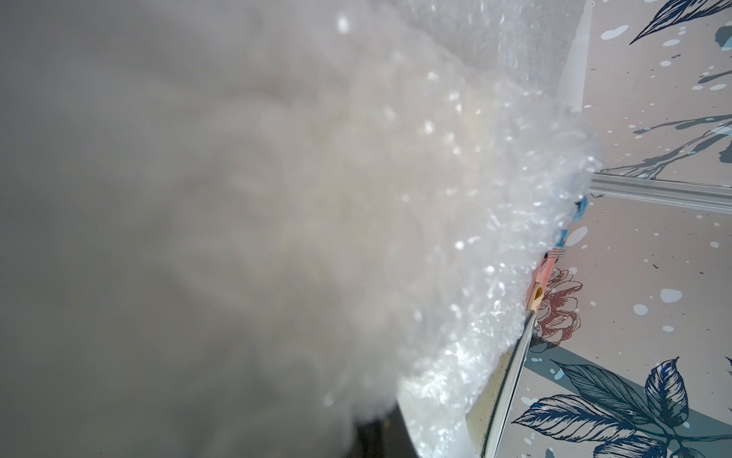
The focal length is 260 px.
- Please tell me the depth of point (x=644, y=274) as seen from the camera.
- 618 mm.
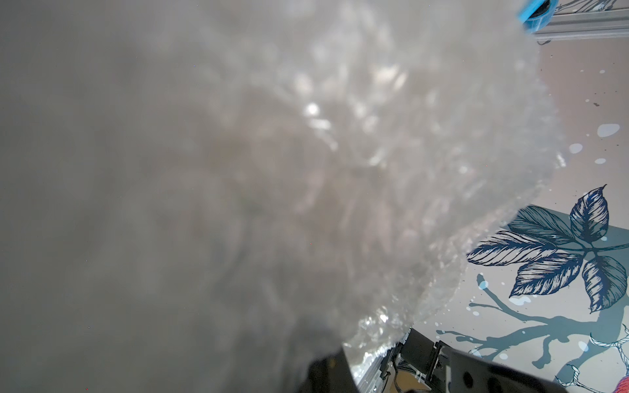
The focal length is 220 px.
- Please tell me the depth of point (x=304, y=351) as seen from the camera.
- 69 mm.
